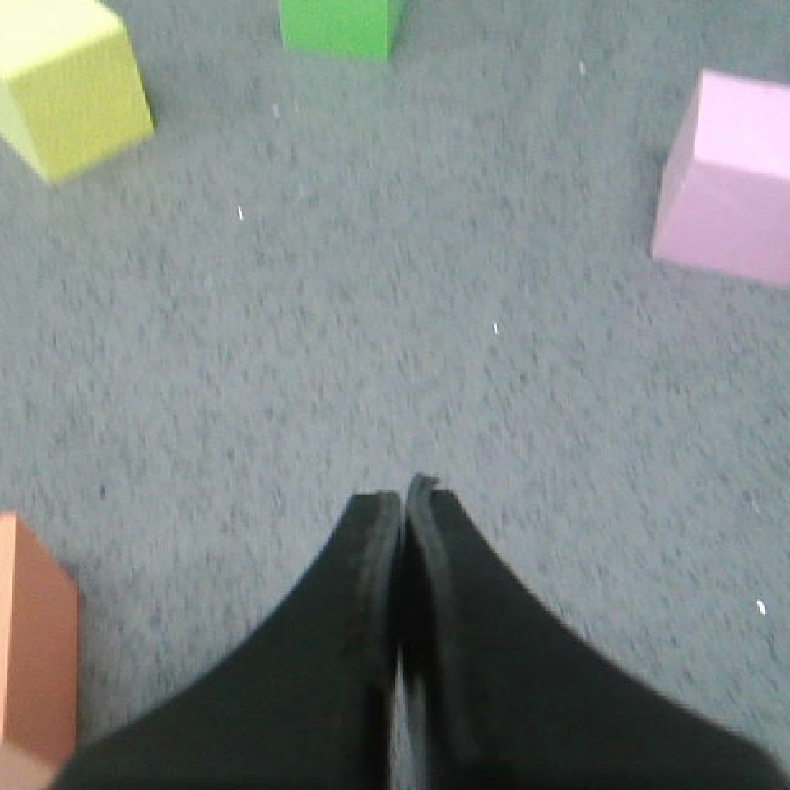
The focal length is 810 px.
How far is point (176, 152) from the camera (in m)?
0.412
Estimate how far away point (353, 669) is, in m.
0.073
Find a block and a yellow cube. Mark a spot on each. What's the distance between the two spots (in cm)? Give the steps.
Block: at (756, 185), depth ≈ 33.0 cm
Yellow cube: at (50, 65), depth ≈ 35.6 cm
Offset in the image plane ≈ 30.3 cm
Depth offset = 35.6 − 33.0 = 2.6 cm
Total distance = √(offset in the image plane² + depth offset²) = √(30.3² + 2.6²) = 30.4 cm
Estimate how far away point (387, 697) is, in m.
0.088
